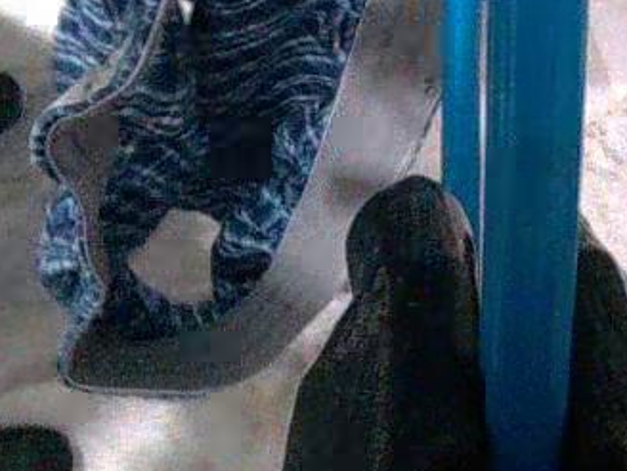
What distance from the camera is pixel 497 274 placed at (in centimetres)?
5.9

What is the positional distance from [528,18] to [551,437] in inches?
1.27

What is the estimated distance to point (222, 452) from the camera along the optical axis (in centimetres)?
76.0

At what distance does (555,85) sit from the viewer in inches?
2.17

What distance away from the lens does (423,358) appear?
0.212ft

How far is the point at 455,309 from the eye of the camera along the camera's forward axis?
70 mm

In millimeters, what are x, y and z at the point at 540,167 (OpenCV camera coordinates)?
(17, -5, 56)

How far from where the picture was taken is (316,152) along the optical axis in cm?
18.0

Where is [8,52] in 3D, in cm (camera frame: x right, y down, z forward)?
(-29.6, -18.1, 80.8)

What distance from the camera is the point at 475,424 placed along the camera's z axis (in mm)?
60

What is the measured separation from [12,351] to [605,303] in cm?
73.7

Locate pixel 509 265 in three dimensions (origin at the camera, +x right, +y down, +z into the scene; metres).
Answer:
(0.015, 0.002, 0.058)

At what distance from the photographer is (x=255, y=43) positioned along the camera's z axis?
187mm

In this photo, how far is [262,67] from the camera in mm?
188
